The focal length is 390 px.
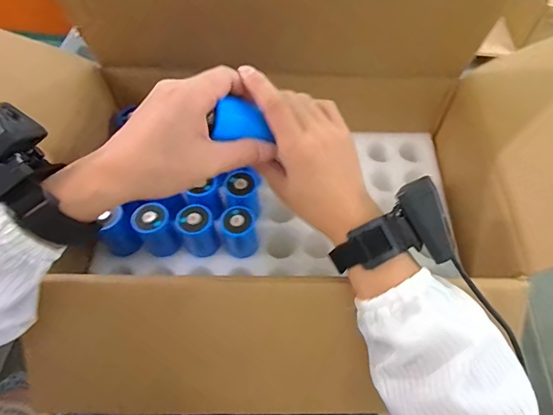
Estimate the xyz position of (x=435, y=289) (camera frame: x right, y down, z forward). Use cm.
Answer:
(13.0, 6.7, 30.8)

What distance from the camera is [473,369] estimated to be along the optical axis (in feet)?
0.90

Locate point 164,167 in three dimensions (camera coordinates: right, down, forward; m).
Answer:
(-0.081, -0.029, 0.291)

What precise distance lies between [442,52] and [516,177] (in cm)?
17.0

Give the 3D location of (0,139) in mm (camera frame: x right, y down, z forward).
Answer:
(-170, -42, 255)

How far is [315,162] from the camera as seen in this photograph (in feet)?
1.02

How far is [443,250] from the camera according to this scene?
31.4cm

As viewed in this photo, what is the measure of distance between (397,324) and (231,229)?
0.22 metres

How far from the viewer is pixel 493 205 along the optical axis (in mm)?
411

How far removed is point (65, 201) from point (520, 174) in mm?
413

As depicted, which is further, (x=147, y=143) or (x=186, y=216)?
(x=186, y=216)

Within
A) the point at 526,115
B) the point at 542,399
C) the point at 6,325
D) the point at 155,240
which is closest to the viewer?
the point at 6,325

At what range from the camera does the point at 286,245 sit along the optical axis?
500mm

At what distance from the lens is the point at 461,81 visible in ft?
1.64

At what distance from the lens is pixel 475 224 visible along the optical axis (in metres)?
0.45

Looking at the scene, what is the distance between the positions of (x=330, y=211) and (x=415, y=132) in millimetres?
335

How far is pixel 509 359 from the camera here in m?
0.28

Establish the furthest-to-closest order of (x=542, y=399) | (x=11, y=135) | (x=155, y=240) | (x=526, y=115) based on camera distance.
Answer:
(x=542, y=399) → (x=155, y=240) → (x=526, y=115) → (x=11, y=135)

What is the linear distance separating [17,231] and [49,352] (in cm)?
15.8

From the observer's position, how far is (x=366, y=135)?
0.59 meters

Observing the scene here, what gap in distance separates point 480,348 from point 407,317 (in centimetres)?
5.6

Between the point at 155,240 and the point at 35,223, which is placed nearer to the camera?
the point at 35,223

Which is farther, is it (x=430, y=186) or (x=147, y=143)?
(x=430, y=186)
